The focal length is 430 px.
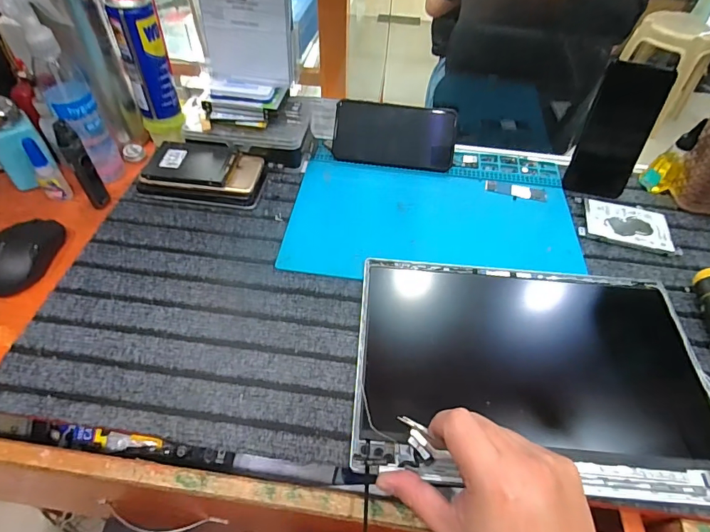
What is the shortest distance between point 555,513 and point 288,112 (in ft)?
1.647

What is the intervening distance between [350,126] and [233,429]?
39.8cm

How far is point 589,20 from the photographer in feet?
2.628

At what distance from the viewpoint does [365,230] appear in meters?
0.514

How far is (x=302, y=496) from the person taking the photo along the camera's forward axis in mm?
335

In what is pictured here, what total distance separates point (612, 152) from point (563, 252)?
161mm

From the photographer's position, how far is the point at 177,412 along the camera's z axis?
0.369 meters

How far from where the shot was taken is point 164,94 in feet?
1.802

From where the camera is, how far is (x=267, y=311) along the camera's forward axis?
436mm

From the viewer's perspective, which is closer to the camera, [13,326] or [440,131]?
[13,326]

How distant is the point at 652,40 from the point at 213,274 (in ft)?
7.055

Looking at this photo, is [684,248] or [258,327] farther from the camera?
[684,248]

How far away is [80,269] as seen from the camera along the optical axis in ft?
1.504

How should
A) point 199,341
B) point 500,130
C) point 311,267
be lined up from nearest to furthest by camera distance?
point 199,341
point 311,267
point 500,130

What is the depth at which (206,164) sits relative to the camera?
1.727ft

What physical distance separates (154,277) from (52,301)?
98mm

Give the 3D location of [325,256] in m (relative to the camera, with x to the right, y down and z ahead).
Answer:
(-0.033, -0.011, 0.484)

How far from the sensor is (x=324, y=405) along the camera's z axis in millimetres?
378

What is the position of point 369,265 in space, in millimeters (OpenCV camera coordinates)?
(16, 0, 471)

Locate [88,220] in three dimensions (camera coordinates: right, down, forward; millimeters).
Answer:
(-320, -54, 515)

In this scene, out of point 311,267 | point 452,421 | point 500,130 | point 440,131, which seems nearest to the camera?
point 452,421

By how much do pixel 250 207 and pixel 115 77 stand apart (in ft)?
0.784

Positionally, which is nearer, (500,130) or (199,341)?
(199,341)
